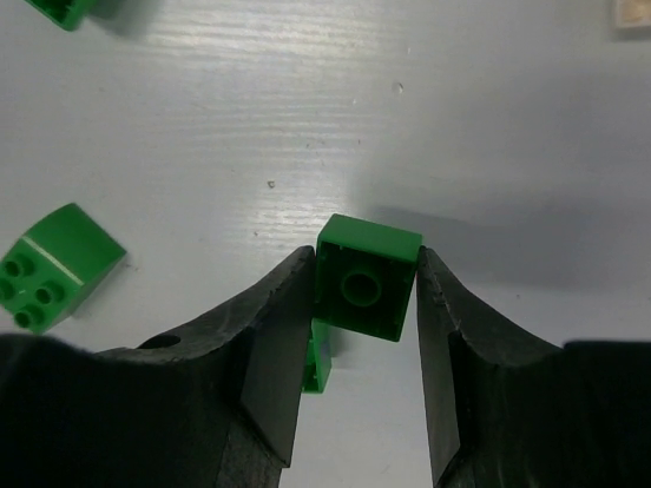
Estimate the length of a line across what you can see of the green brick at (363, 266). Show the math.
Actual span ≈ 3.5 cm
Endpoints: (349, 329), (374, 222)
Span in the image = √((374 − 349)² + (329 − 222)²) = 110 px
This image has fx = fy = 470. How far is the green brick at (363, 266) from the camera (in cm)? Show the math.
Distance from the camera = focal length × actual span / span in the image = 470 × 3.5 / 110 = 15.0 cm
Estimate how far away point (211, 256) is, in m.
0.196
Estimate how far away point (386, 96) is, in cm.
17.2
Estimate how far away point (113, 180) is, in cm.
19.2
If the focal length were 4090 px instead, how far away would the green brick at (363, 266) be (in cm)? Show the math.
Distance from the camera = focal length × actual span / span in the image = 4090 × 3.5 / 110 = 130.1 cm
